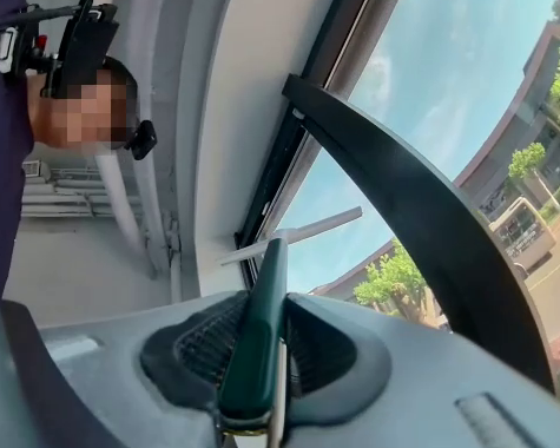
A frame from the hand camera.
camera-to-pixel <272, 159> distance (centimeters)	60.3
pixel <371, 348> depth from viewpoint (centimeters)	5.0
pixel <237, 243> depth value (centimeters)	93.4
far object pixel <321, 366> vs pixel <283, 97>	pixel <283, 97>
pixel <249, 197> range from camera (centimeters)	75.1
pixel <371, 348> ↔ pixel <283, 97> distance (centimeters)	59.3
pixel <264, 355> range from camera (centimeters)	7.5
